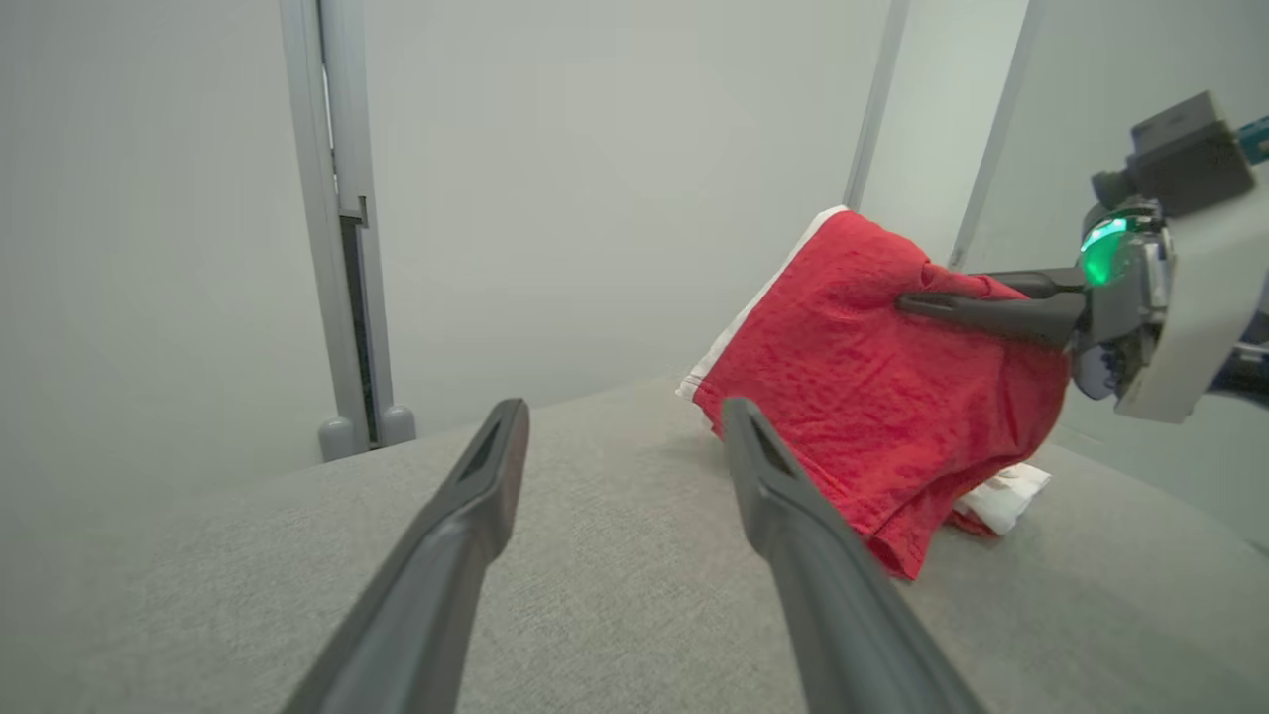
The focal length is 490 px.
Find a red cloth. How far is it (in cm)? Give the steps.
Location: (909, 403)
Opposite edges: (771, 286), (1000, 468)
Span in the image = sqrt((1000 - 771)^2 + (468 - 286)^2) = 293 px
Real span ≈ 16.7 cm
Depth = focal length * real span / span in the image = 490 * 16.7 / 293 = 27.9 cm
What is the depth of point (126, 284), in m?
0.43
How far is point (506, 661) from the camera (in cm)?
19.1
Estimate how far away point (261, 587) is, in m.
0.21
